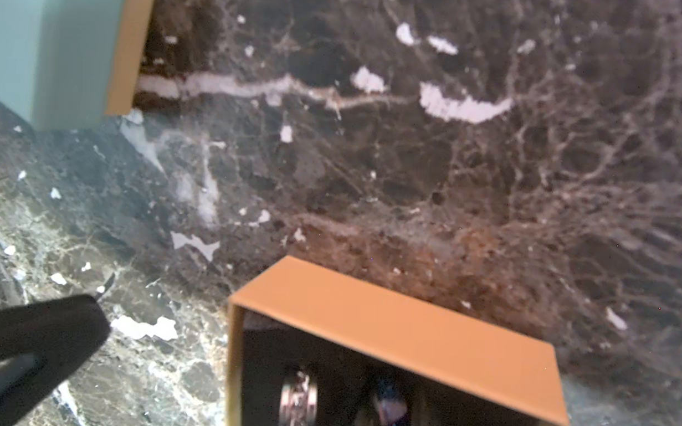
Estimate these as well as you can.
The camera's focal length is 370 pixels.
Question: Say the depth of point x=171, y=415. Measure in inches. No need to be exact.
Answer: ~6 in

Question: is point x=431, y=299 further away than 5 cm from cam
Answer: yes

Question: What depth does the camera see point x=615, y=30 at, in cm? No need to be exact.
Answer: ~7 cm

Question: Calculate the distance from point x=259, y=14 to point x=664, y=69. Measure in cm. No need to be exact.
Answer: ~9 cm

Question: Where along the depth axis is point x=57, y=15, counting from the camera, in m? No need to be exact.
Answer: ~0.09 m

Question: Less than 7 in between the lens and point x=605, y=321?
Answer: yes

